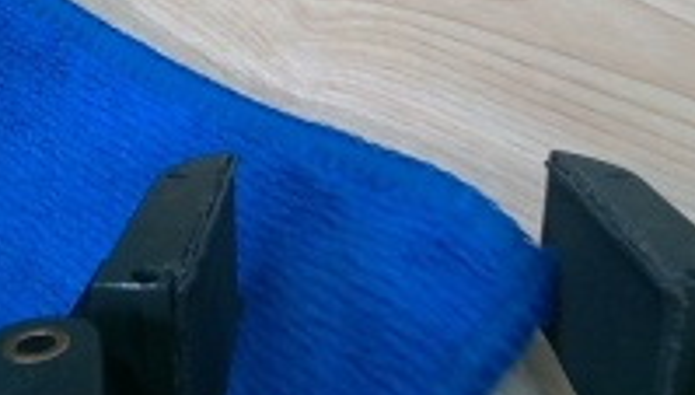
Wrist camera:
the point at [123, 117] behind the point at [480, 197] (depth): 0.9 inches
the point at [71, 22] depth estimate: 5.0 inches
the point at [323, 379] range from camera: 3.5 inches
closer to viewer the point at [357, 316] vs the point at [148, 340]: the point at [148, 340]
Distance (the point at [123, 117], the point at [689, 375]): 3.4 inches
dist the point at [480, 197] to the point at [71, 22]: 3.0 inches
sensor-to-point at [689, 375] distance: 2.8 inches
